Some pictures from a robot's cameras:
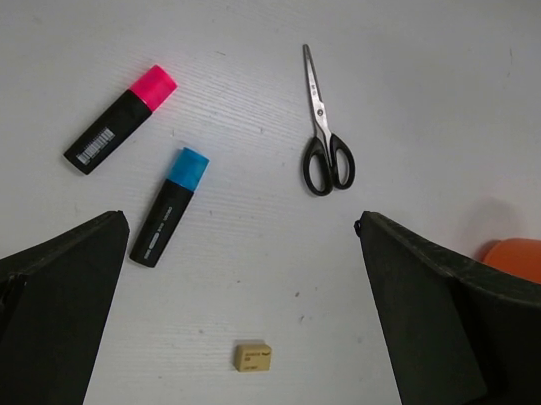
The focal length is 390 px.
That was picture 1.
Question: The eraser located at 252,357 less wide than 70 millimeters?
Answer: Yes

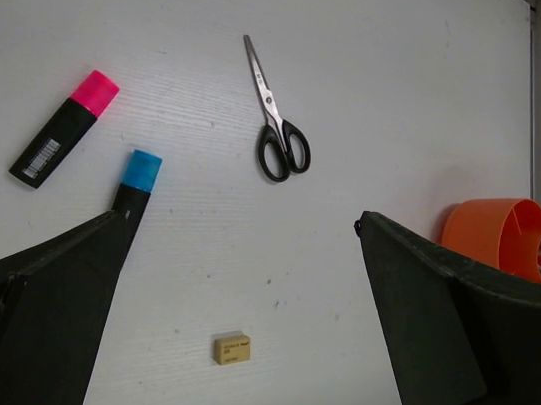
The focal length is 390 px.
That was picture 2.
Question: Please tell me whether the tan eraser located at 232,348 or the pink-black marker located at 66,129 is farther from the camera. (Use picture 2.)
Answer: Between the tan eraser located at 232,348 and the pink-black marker located at 66,129, the more distant from the lens is the tan eraser.

